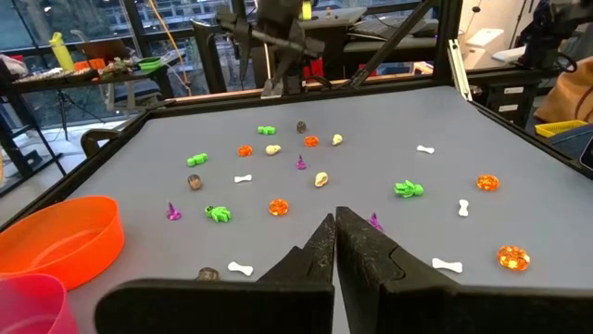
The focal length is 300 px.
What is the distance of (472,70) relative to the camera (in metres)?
0.760

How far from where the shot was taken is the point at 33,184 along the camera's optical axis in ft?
8.001

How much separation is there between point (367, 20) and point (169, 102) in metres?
0.821

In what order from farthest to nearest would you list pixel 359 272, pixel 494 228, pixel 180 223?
pixel 180 223 → pixel 494 228 → pixel 359 272

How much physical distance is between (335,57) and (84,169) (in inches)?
32.74

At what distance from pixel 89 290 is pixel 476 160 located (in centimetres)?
49.7

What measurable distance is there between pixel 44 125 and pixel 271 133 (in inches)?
159.15

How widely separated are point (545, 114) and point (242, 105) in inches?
45.91

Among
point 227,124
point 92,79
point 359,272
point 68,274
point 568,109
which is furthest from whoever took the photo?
point 92,79

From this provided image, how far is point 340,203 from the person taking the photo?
1.221ft

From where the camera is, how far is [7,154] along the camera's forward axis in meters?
2.510

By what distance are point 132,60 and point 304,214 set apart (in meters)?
2.170

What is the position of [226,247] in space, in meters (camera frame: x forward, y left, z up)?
(0.326, 0.079, -0.084)

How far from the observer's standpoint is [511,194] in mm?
353

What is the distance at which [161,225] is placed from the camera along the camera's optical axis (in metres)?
0.370

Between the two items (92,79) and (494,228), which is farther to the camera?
(92,79)

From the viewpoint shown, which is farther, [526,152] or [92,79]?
[92,79]

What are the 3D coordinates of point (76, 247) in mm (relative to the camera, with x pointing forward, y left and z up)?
(347, 260, -90)

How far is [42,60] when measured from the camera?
299.6 centimetres

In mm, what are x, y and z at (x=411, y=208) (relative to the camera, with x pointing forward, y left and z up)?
(349, -131, -44)

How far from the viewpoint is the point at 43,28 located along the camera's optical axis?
2837 mm

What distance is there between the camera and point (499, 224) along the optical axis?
1.024 feet

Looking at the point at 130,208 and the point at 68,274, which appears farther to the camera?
the point at 130,208
